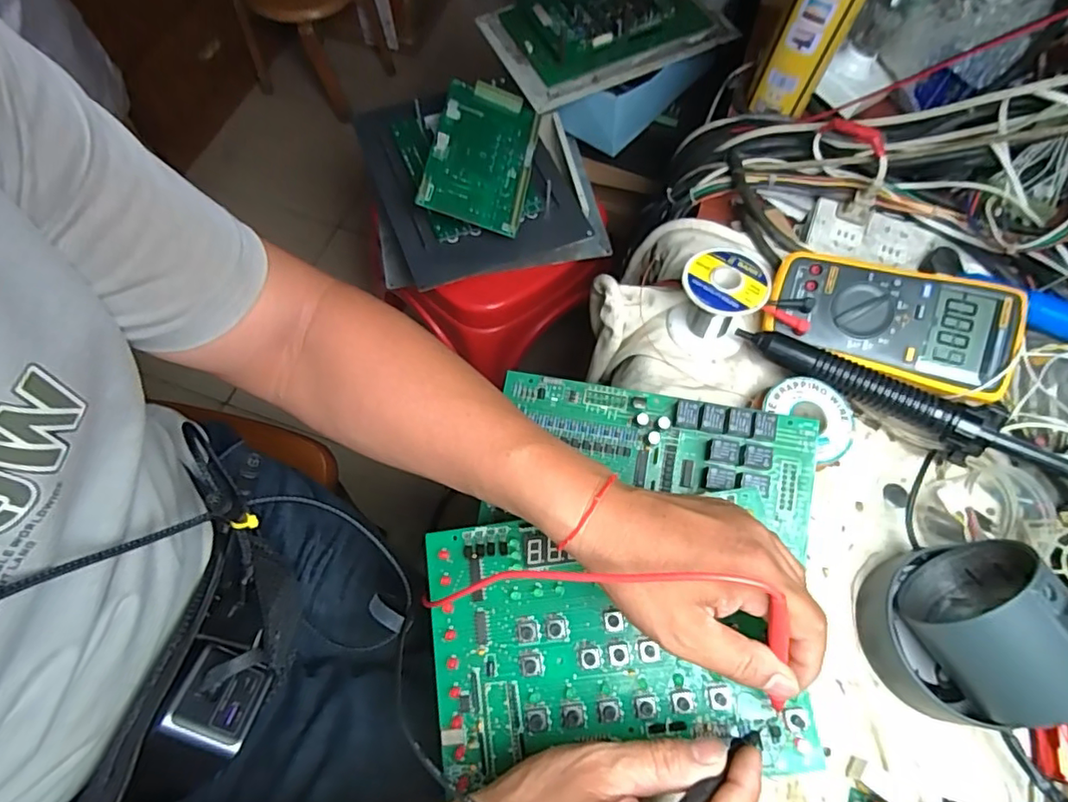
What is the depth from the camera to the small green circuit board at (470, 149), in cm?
67.7
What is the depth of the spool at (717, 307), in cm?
45.0
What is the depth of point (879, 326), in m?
0.429
